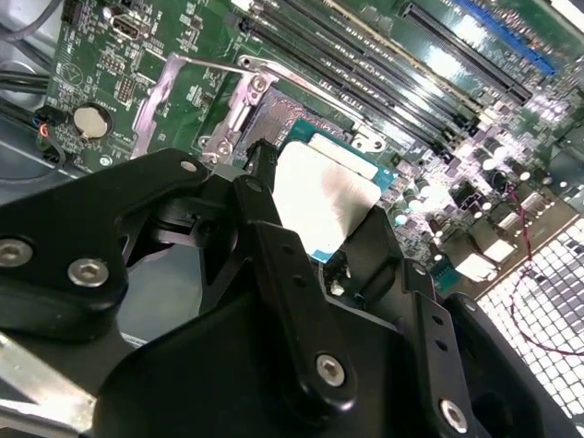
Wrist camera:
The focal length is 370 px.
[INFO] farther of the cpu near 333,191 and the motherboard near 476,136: The motherboard
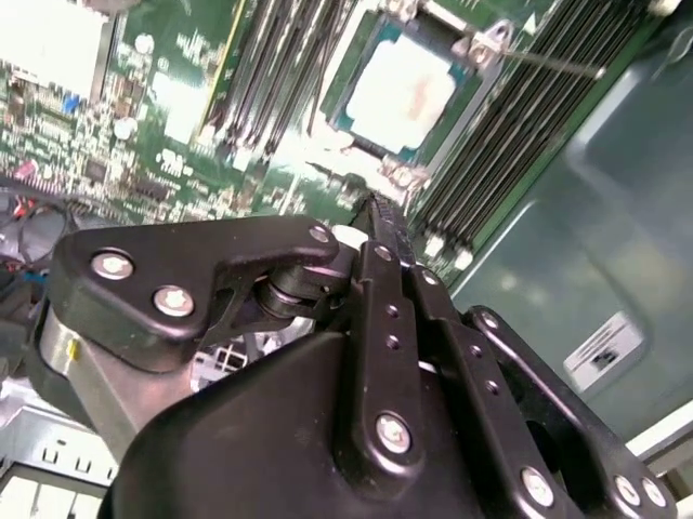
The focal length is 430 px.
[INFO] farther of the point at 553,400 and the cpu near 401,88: The cpu near 401,88
